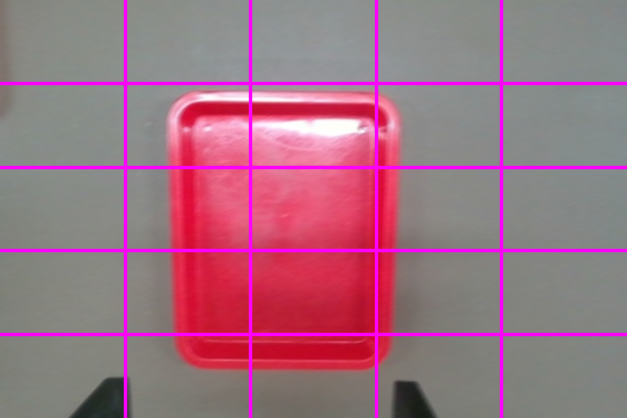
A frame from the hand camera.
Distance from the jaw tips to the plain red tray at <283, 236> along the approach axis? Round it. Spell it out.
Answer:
Forty centimetres
